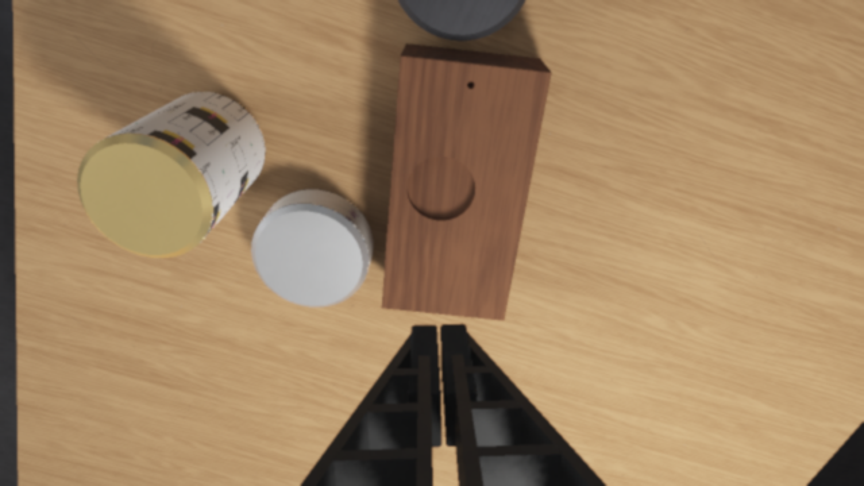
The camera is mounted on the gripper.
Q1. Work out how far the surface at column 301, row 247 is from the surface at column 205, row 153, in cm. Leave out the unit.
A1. 11

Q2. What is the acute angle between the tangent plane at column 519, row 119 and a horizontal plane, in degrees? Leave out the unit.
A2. 0

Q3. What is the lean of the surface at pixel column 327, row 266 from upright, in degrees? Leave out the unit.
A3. 90

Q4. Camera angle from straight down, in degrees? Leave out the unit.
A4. 27

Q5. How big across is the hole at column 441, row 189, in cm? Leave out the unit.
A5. 4

